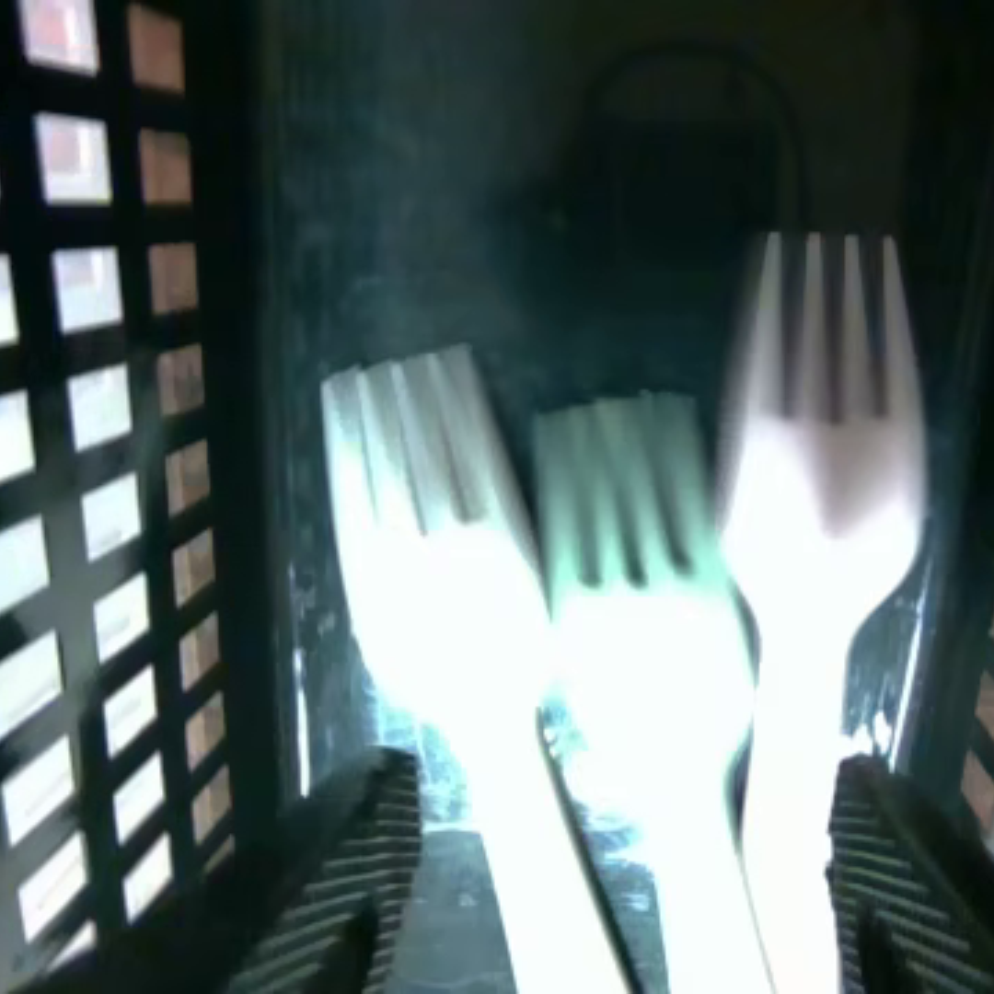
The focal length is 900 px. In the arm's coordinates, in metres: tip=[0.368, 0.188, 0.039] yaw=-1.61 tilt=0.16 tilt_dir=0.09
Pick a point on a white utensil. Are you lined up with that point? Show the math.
White utensil: at (647, 630)
Spot straight below the gripper: (621, 739)
Offset right in the picture ≈ 0.003 m
Offset up in the picture ≈ 0.014 m
Picture right, in the arm's axes = (cos(yaw), sin(yaw)) = (cos(-1.61), sin(-1.61)) = (-0.039, -0.999)
Picture up, in the arm's axes = (-sin(yaw), cos(yaw)) = (0.999, -0.039)
Move = offset right × picture right + offset up × picture up = 0.003 × (-0.039, -0.999) + 0.014 × (0.999, -0.039) = (0.014, -0.004) m
Target = tip + move = (0.368, 0.188) + (0.014, -0.004) = (0.382, 0.184) m
Length of the move = √(0.014² + (-0.004)²) = 0.015 m
Lined up (within 0.02 m)? 0.015 < 0.02, so yes
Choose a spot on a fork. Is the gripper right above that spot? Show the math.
Fork: at (434, 537)
Spot straight below the gripper: (621, 739)
Offset right in the picture ≈ -0.023 m
Offset up in the picture ≈ 0.025 m
Picture right, in the arm's axes = (cos(yaw), sin(yaw)) = (cos(-1.61), sin(-1.61)) = (-0.039, -0.999)
Picture up, in the arm's axes = (-sin(yaw), cos(yaw)) = (0.999, -0.039)
Move = offset right × picture right + offset up × picture up = -0.023 × (-0.039, -0.999) + 0.025 × (0.999, -0.039) = (0.026, 0.022) m
Target = tip + move = (0.368, 0.188) + (0.026, 0.022) = (0.394, 0.210) m
Length of the move = √(0.026² + 0.022²) = 0.034 m
Lined up (within 0.02 m)? 0.034 ≥ 0.02, so no
